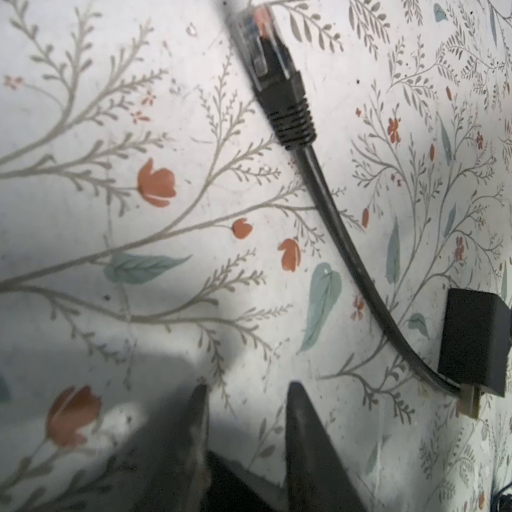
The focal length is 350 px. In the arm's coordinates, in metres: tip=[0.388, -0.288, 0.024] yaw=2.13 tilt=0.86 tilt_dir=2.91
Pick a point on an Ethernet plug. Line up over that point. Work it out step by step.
Ethernet plug: pixel (268, 52)
Where the gripper would land: (216, 392)
Offset right in the picture ~ 0.008 m
Offset up in the picture ~ 0.094 m
Picture right, in the arm's axes = (cos(yaw), sin(yaw)) = (cos(2.13), sin(2.13)) = (-0.531, 0.848)
Picture up, in the arm's axes = (-sin(yaw), cos(yaw)) = (-0.848, -0.531)
Move = offset right * picture right + offset up * picture up = 0.008 * (-0.531, 0.848) + 0.094 * (-0.848, -0.531) = (-0.084, -0.043) m
New position = tip + move = (0.388, -0.288) + (-0.084, -0.043) = (0.304, -0.331) m
Distance to move = sqrt((-0.084)**2 + (-0.043)**2) = 0.094 m
Lined up before the move (within 0.02 m)? 0.094 >= 0.02, so no
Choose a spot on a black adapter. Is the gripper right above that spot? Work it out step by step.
Black adapter: pixel (474, 344)
Where the gripper would land: (216, 392)
Offset right in the picture ~ 0.167 m
Offset up in the picture ~ -0.014 m (measured parallel to the ground, though from here the point appears above the landing spot)
Picture right, in the arm's axes = (cos(yaw), sin(yaw)) = (cos(2.13), sin(2.13)) = (-0.531, 0.848)
Picture up, in the arm's axes = (-sin(yaw), cos(yaw)) = (-0.848, -0.531)
Move = offset right * picture right + offset up * picture up = 0.167 * (-0.531, 0.848) + (-0.014) * (-0.848, -0.531) = (-0.077, 0.149) m
New position = tip + move = (0.388, -0.288) + (-0.077, 0.149) = (0.311, -0.139) m
Distance to move = sqrt((-0.077)**2 + 0.149**2) = 0.168 m
Lined up (within 0.02 m)? 0.168 >= 0.02, so no
